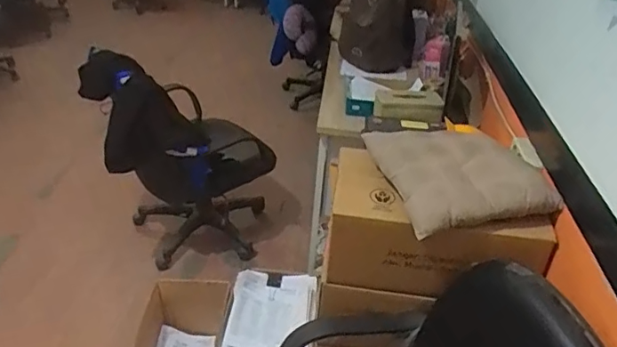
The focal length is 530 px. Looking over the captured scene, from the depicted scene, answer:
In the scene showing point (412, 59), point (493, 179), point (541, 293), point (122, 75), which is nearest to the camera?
point (541, 293)

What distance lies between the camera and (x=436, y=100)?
1801mm

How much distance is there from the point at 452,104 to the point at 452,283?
0.73 m

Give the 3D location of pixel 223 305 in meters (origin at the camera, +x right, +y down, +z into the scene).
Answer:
(-0.284, 0.441, 1.777)

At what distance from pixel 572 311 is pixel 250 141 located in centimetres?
130.5

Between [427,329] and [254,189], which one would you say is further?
[254,189]

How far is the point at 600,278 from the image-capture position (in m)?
1.12

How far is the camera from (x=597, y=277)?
44.39 inches

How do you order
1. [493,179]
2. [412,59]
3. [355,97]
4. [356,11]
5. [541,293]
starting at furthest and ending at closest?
[412,59] > [356,11] > [355,97] > [493,179] > [541,293]

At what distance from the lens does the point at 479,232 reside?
3.854 feet

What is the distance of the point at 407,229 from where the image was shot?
120.1 centimetres

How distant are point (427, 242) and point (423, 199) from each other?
3.94 inches

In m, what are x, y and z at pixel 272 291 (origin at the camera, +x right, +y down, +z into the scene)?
(-0.118, 0.386, 1.742)

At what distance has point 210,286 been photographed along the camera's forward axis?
5.678ft

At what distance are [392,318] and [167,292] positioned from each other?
0.78 m

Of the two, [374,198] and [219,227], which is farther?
[219,227]

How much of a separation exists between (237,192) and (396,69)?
35.48 inches

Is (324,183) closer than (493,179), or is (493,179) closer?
(493,179)

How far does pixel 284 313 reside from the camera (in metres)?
1.70

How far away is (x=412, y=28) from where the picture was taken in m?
2.27

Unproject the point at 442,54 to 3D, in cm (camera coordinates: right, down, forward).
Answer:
(52.7, -46.7, 209.2)

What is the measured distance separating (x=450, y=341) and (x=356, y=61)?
1392 mm

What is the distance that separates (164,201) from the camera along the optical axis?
223.4 centimetres
